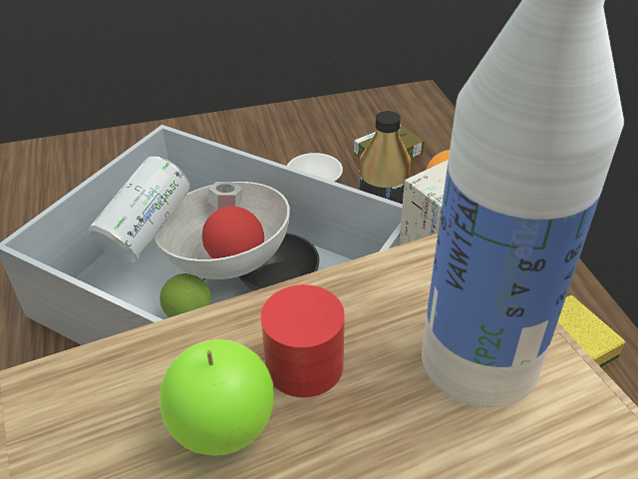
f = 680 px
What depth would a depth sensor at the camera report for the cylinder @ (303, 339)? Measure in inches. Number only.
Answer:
15.5
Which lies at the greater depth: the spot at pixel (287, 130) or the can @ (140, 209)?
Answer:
spot at pixel (287, 130)
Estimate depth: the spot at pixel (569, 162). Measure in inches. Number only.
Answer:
11.5
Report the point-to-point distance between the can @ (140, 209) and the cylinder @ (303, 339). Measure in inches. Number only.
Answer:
17.8
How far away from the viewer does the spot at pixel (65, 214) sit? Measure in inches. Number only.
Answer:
33.8
